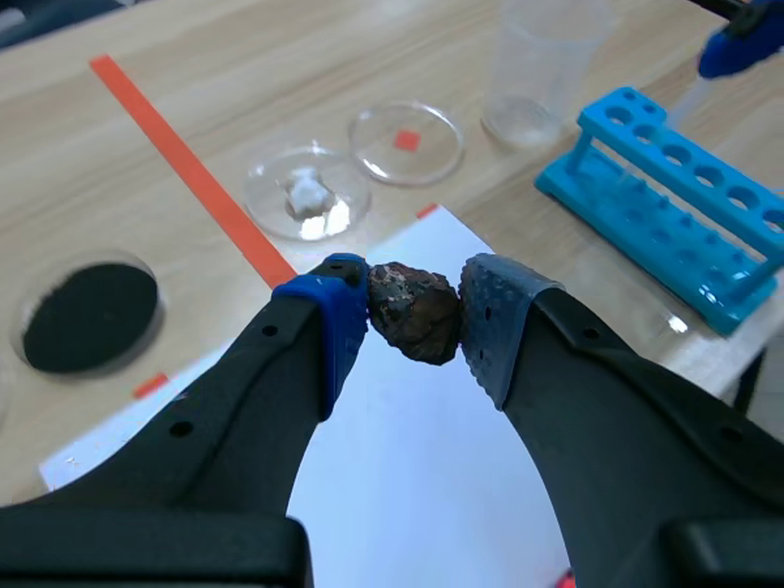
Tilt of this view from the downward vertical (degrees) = 32 deg
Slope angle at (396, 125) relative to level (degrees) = 1 deg
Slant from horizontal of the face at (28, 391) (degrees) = 0 deg
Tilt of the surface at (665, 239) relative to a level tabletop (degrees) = 1 deg
